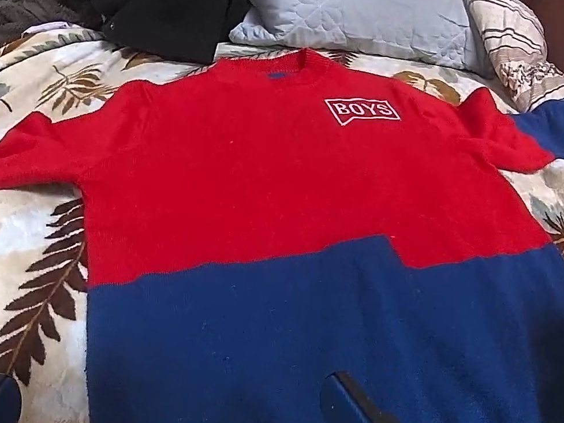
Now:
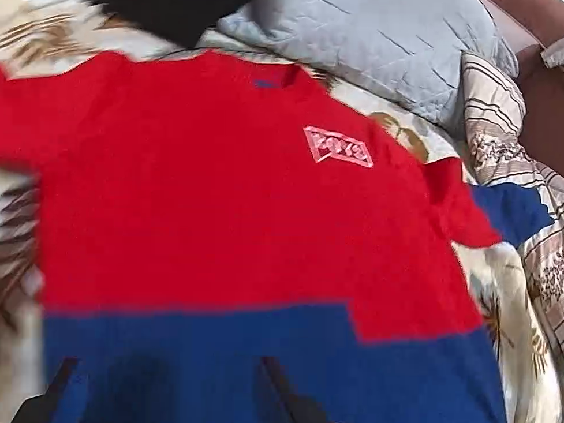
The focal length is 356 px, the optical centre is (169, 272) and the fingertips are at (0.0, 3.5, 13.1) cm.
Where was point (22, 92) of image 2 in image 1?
[62, 130]
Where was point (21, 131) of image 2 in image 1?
[62, 157]
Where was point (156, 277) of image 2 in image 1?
[194, 247]
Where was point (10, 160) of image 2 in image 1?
[57, 183]
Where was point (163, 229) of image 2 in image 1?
[197, 209]
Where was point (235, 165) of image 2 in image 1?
[260, 146]
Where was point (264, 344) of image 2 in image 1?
[304, 287]
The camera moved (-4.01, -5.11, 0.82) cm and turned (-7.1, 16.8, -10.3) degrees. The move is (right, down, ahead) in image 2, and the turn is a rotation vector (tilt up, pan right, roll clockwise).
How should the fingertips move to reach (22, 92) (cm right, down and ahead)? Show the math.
In image 1: (62, 130)
Lens distortion: too large to triangulate
Estimated depth ≈ 26.3 cm
Right of the camera ≈ -12.8 cm
Down from the camera ≈ -15.7 cm
Offset = (right, down, depth) − fingertips = (-12.8, -15.7, 26.3) − (0.0, 3.5, 13.1) = (-12.8, -19.2, 13.2) cm
Between the fingers? no
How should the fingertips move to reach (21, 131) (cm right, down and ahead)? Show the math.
In image 1: (62, 157)
Lens distortion: noticeable, but triangulation still works here
Without the rotation = (62, 157) rotated by (7.1, -16.8, 10.3) degrees = (-44, 53)
Shift in y = 53 − 131 = -78 px
Pixels from centre = 53 − 272 = -219 px
Depth = (focal length × move down − pixels from centre × move ahead) ÷ shift = (356 × (-5.11) − (-219) × 0.82) ÷ (-78) = (-1819.16 − (-179.58)) ÷ (-78) = -1639.58 ÷ (-78) = 21.0 cm
Right of the camera ≈ -9.9 cm
Down from the camera ≈ -9.4 cm
Offset = (right, down, depth) − fingertips = (-9.9, -9.4, 21.0) − (0.0, 3.5, 13.1) = (-9.9, -12.9, 7.9) cm
Between the fingers? no
